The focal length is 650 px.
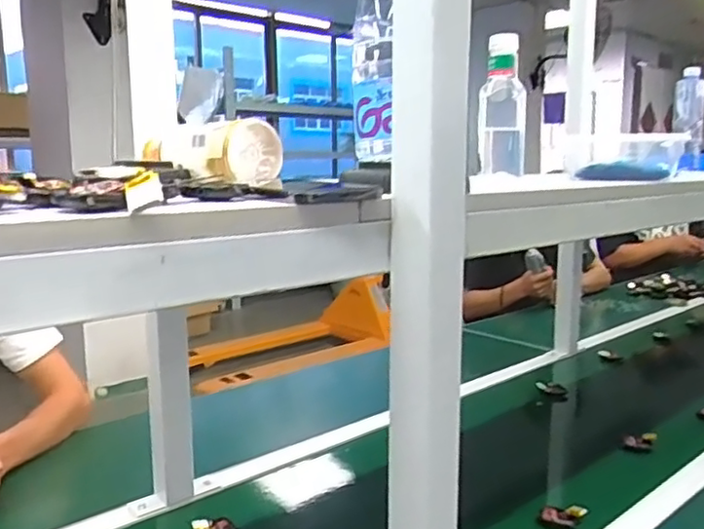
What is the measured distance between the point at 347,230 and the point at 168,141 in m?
0.301

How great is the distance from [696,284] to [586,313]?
11.69 inches

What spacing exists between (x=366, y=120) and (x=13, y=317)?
14.19 inches

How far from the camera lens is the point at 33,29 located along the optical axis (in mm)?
2479

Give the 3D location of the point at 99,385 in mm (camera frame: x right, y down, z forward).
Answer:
(-1013, 485, 2616)

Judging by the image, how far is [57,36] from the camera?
243.4 centimetres

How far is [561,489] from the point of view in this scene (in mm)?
1445

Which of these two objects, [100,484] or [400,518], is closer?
[400,518]

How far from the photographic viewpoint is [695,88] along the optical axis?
1.336 meters

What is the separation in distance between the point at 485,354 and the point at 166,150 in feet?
3.533

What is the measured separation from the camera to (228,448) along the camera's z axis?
2.112 m

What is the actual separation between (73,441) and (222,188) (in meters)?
0.778

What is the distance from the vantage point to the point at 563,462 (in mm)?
1443

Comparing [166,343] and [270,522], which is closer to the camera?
[166,343]

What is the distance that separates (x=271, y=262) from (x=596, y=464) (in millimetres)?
1219

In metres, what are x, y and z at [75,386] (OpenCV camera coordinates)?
(-0.449, 0.197, 1.057)

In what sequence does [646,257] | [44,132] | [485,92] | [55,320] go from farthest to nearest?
[44,132] > [646,257] > [485,92] > [55,320]

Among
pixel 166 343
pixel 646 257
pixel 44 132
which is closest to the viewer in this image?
pixel 166 343

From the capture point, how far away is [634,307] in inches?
66.08

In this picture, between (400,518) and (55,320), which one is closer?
(55,320)

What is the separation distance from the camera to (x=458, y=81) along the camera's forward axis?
45.6 cm

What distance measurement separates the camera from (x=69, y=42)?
7.918ft

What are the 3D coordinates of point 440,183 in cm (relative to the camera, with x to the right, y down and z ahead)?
(6.2, -5.7, 45.6)
